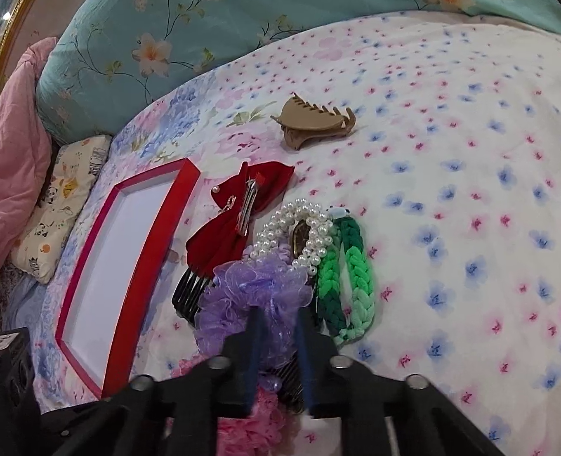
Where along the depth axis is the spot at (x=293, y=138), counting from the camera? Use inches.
About 10.5 inches from the camera.
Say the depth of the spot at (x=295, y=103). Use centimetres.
Somewhere near 28.2 centimetres.
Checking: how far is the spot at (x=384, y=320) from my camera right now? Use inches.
Depth: 4.8 inches.
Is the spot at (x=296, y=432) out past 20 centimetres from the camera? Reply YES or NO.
NO
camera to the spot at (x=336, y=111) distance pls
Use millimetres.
It's 237 millimetres away.
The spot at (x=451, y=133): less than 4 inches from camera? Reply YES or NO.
NO
